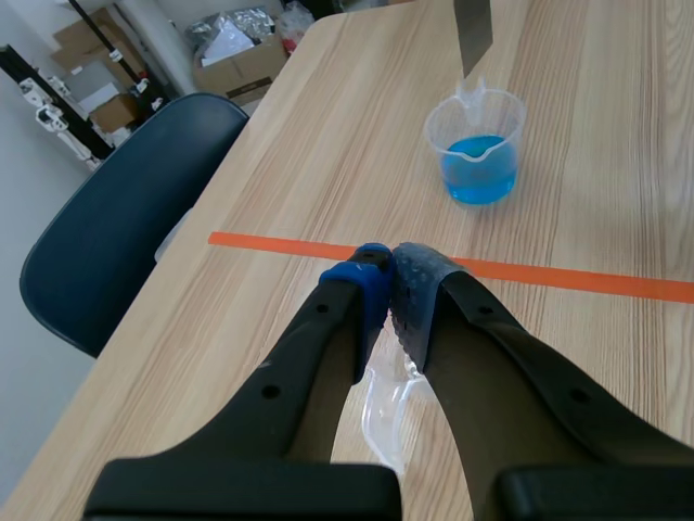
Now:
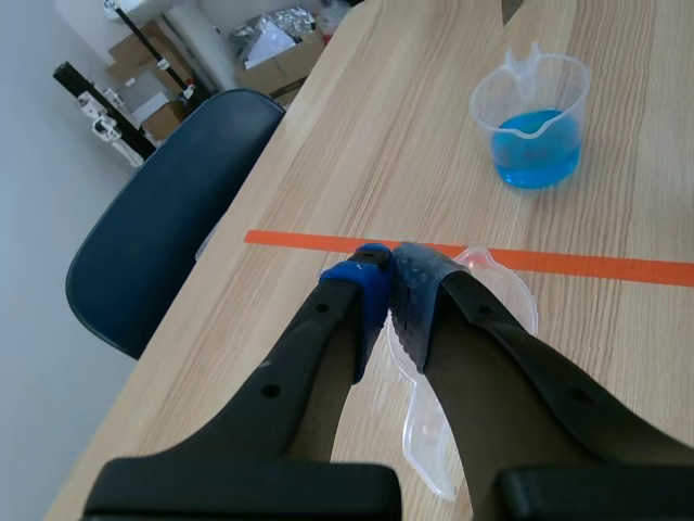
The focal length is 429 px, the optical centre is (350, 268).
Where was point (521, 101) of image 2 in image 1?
[468, 126]
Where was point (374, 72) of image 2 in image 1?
[336, 86]
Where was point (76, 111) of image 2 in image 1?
[18, 98]
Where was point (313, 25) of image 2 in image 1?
[273, 28]
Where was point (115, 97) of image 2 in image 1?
[61, 85]
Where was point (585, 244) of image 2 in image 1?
[518, 255]
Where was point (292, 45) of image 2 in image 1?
[250, 46]
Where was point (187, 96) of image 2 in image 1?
[140, 89]
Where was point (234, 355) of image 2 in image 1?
[198, 351]
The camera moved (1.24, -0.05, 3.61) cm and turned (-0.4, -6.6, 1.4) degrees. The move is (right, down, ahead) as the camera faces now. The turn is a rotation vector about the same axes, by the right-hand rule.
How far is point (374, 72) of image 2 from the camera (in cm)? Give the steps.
Same point in image 1: (336, 86)
Lens distortion: small
Corrected for the turn = (336, 86) rotated by (0.4, 6.6, -1.4) degrees = (381, 82)
Parallax in y = 82 - 72 = 10 px
Pixels from centre = 82 - 268 = -186 px
Depth = (focal length * move down - pixels from centre * move ahead) / parallax = (429 * (-0.05) - (-186) * 3.61) / 10 = (-21.45 - (-671.46)) / 10 = 650.01 / 10 = 65.0 cm
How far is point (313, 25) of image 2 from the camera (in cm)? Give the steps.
Same point in image 1: (273, 28)
Lens distortion: small
Corrected for the turn = (273, 28) rotated by (0.4, 6.6, -1.4) degrees = (317, 29)
Parallax in x = 317 - 313 = 4 px, too small to triangulate
Depth ≈ 216.3 cm
